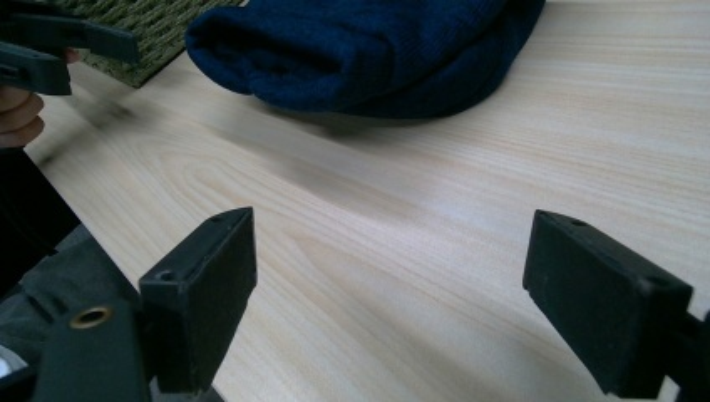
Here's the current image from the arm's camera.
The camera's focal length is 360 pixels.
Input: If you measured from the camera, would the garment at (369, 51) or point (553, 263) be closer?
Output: point (553, 263)
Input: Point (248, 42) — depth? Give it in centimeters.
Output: approximately 21.9 cm
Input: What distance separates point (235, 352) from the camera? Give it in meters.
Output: approximately 0.152 m
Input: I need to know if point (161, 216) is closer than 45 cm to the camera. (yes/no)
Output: yes
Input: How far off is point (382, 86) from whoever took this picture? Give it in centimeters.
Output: approximately 15.7 cm
